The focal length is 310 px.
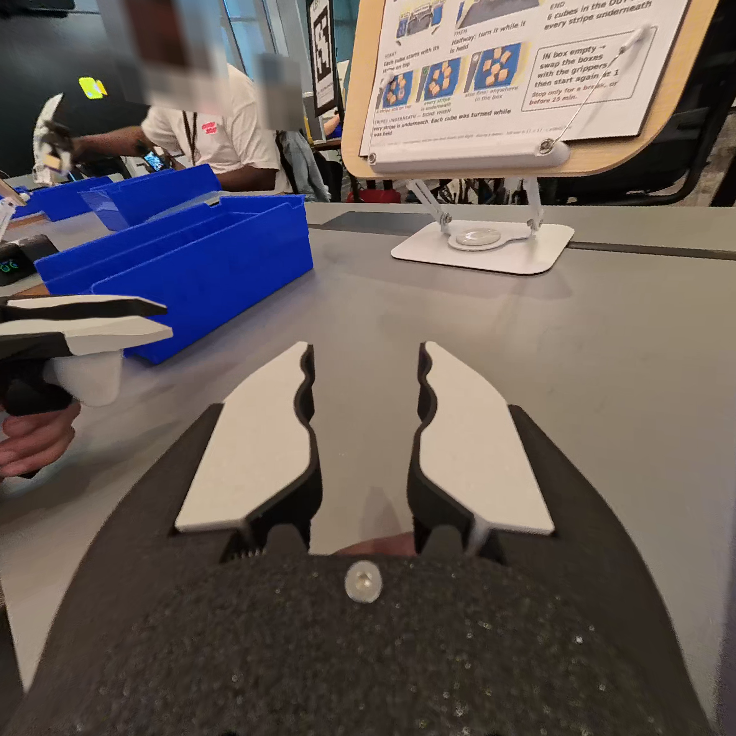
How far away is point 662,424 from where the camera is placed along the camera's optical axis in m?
0.198

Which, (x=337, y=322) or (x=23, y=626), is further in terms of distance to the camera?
(x=337, y=322)

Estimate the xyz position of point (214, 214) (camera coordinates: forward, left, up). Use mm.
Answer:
(530, 264, 264)

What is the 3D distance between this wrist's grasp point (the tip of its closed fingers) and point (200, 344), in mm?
300

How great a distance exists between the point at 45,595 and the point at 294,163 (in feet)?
4.809

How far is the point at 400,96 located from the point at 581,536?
0.454m

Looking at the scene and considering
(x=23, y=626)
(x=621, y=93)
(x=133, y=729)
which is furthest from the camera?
(x=621, y=93)

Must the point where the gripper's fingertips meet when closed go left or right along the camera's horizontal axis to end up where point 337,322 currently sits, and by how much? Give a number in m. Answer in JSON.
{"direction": "left", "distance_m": 0.035}

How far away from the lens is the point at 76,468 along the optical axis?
0.249m

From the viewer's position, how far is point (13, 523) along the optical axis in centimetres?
22.0

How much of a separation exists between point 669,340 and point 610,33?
24.8cm

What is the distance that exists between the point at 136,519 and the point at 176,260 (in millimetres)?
334

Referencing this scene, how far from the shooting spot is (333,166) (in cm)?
177.6

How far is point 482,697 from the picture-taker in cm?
3.9

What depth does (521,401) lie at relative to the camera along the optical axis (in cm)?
23.0

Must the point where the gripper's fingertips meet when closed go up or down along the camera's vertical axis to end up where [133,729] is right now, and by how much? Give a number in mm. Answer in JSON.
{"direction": "down", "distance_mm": 52}

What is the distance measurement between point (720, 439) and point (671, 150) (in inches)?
58.90

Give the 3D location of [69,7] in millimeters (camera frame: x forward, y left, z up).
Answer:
(2470, 2385, 2887)

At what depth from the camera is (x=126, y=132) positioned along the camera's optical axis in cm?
127.4

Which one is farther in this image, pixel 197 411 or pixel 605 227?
pixel 605 227

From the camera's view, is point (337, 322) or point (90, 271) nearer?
point (337, 322)

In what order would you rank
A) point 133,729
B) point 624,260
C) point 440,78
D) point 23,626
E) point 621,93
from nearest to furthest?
point 133,729 < point 23,626 < point 621,93 < point 440,78 < point 624,260

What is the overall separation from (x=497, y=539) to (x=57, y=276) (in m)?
0.567

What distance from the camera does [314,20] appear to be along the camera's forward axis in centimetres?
101.5

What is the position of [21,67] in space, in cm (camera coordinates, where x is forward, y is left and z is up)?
(240.2, 269.4, 233.6)

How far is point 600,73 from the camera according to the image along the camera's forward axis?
0.824 ft

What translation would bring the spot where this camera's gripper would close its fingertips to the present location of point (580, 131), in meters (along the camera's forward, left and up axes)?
(0.118, -0.181, 0.191)
